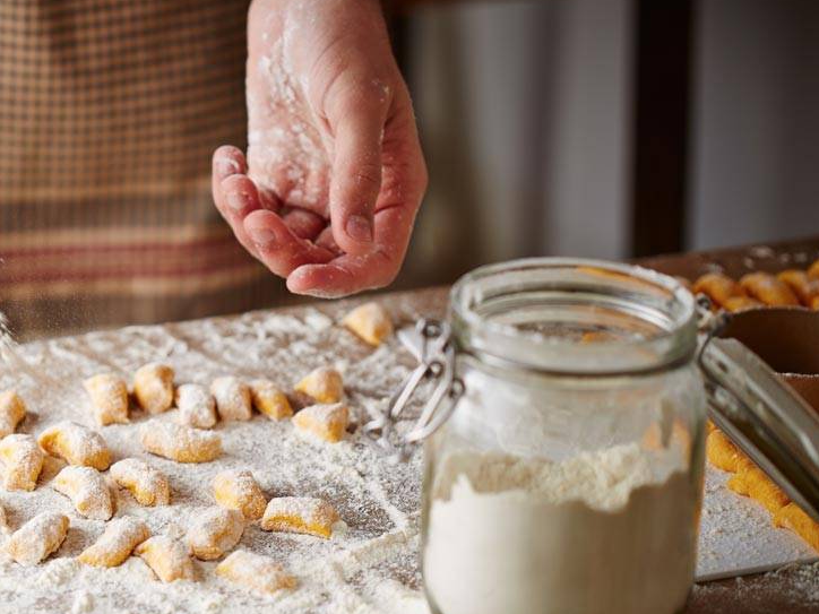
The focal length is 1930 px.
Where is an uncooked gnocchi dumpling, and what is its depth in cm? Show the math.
Position in the image: (181, 442)
Endpoints: (141, 434), (222, 450)
Apparent size = √((222 − 141)² + (450 − 434)²) = 83 px
Physical size ≈ 3.3 cm
Distance = focal length × physical size / apparent size = 1930 × 3.3 / 83 = 76.7 cm
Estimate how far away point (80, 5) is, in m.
1.023
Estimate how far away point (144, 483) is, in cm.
74.6
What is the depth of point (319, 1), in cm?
85.4
